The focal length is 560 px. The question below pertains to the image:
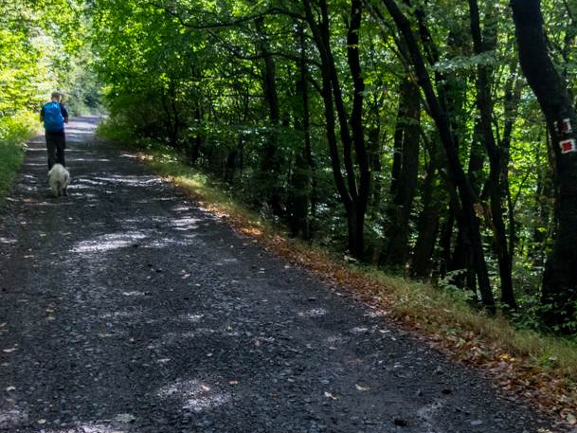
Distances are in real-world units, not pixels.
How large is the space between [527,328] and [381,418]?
3.01m

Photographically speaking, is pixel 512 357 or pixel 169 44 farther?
pixel 169 44

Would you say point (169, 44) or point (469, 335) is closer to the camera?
point (469, 335)

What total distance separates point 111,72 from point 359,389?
22.0 meters

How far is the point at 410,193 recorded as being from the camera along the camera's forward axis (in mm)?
12968

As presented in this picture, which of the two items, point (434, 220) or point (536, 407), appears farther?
point (434, 220)

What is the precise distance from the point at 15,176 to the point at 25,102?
6.97m

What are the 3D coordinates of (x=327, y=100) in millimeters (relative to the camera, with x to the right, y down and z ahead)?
(882, -2524, 12242)

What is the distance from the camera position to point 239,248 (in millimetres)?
10431

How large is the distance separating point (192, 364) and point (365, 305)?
9.04 ft

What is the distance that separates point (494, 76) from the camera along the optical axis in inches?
440

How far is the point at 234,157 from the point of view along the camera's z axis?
75.1ft

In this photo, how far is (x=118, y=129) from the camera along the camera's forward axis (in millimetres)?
35228

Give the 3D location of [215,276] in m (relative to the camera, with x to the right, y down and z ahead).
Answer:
(-1.02, 0.86, 8.57)

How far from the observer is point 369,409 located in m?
4.71

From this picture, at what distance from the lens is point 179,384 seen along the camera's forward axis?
522 cm

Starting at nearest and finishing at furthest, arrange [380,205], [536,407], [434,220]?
[536,407] < [434,220] < [380,205]

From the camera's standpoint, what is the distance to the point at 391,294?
7846mm

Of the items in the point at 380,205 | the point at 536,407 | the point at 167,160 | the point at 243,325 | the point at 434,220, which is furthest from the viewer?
the point at 167,160

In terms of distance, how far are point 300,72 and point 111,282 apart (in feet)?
29.0

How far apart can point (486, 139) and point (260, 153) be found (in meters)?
10.9

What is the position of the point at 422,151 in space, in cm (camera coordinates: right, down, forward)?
(378, -184, 1545)

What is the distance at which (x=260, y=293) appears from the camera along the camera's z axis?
7.91 metres
